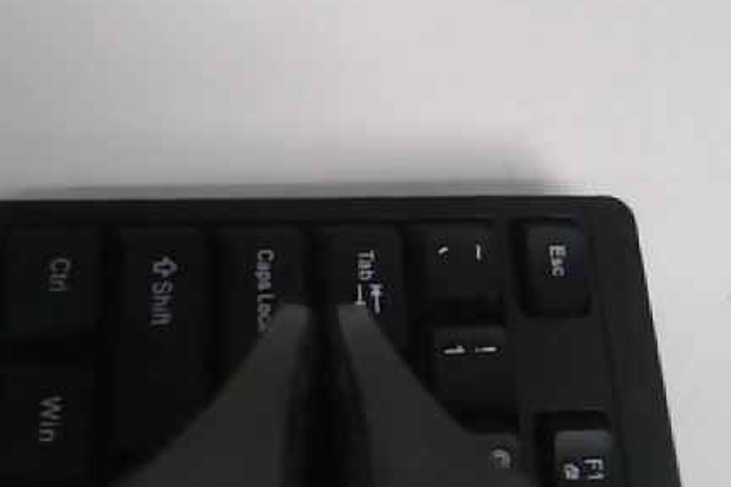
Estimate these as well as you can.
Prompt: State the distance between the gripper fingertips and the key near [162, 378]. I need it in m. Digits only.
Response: 0.04

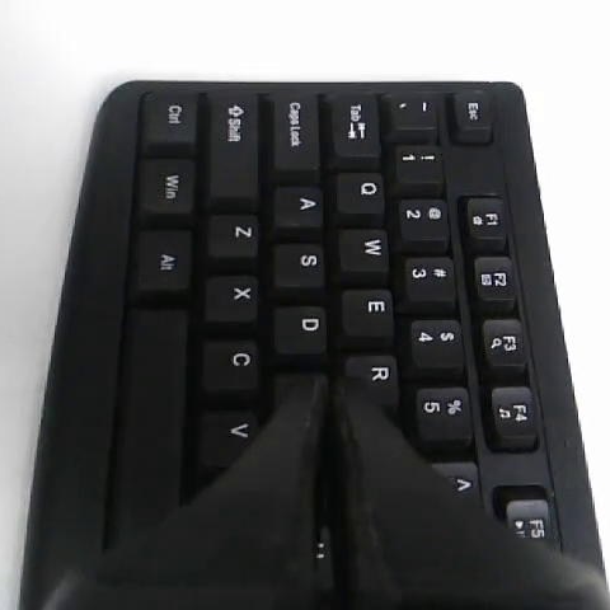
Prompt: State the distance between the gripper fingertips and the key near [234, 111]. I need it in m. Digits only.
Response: 0.12

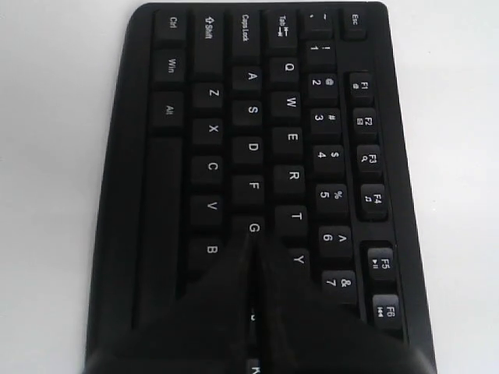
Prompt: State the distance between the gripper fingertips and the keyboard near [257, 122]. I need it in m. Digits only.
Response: 0.09

